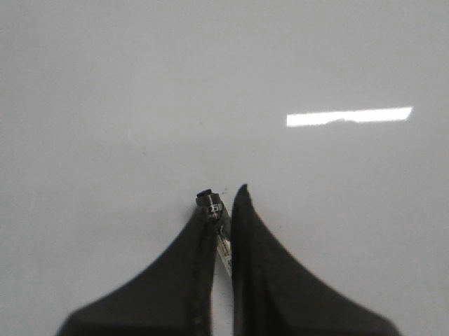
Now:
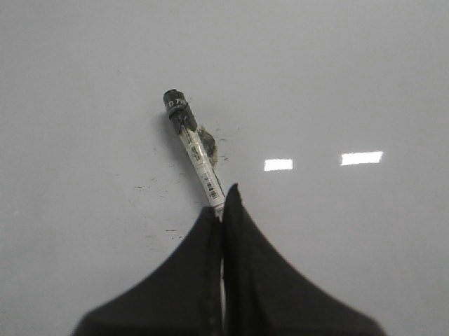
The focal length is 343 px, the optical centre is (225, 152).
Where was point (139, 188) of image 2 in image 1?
hidden
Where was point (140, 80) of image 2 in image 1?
[170, 163]
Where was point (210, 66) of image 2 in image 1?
[252, 150]
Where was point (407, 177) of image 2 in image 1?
out of view
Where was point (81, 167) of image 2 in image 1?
[107, 259]
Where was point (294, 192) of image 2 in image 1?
hidden
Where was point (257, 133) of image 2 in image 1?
[304, 232]
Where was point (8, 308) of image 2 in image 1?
out of view
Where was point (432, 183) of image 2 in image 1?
out of view
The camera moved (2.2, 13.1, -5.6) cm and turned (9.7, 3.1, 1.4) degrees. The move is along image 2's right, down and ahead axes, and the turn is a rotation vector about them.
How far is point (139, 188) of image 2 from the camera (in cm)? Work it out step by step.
In image 1: hidden, so can't triangulate
Depth ≈ 32.7 cm
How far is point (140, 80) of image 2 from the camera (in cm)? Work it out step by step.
In image 1: (170, 163)
Lens distortion: small
Without the rotation = (170, 163) rotated by (-9.7, -3.1, -1.4) degrees = (150, 224)
Shift in y = 224 - 80 = 144 px
Pixels from centre = 224 - 152 = 72 px
Depth = (focal length · move down - pixels from centre · move ahead) / shift = (343 · 13.1 - 72 · (-5.6)) / 144 = (4493.3 - (-403.2)) / 144 = 4896.5 / 144 = 34.0 cm
